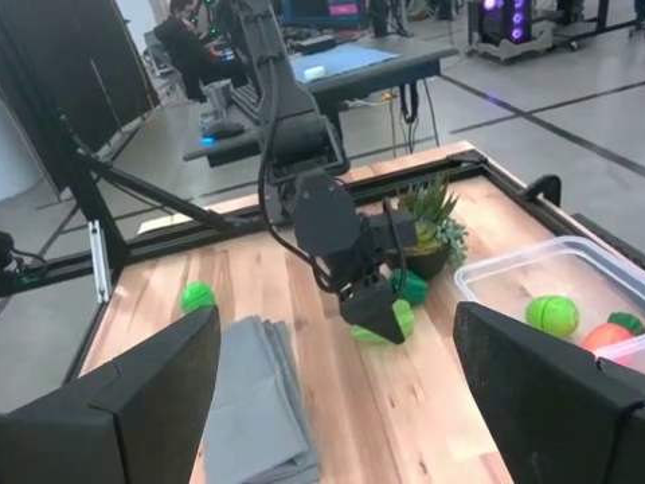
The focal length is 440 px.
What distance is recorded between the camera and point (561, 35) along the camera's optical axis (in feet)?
14.737

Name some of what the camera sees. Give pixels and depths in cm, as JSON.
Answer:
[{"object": "green ball", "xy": [555, 313], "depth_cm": 48.3}]

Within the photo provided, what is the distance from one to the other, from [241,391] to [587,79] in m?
4.147

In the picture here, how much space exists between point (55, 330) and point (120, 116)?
3.442 meters

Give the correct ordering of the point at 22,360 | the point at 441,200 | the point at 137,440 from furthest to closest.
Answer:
1. the point at 22,360
2. the point at 441,200
3. the point at 137,440

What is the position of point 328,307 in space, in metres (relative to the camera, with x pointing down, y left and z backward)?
(0.093, -0.007, -0.624)

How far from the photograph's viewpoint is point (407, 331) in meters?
0.542

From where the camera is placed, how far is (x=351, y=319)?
43.4 cm

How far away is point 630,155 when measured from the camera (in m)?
2.526

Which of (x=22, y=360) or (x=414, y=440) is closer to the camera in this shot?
(x=414, y=440)

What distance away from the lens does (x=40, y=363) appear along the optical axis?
1.966 metres

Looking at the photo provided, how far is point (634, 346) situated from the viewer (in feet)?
1.381

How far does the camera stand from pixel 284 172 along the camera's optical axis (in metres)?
0.441

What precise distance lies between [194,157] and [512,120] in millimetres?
2811

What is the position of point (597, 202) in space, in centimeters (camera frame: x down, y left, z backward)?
(-19.5, -134.6, -221.1)

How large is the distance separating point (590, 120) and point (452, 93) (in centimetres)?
134.9

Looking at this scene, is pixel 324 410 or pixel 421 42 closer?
pixel 324 410

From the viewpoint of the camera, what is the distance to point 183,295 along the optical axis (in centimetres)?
65.4
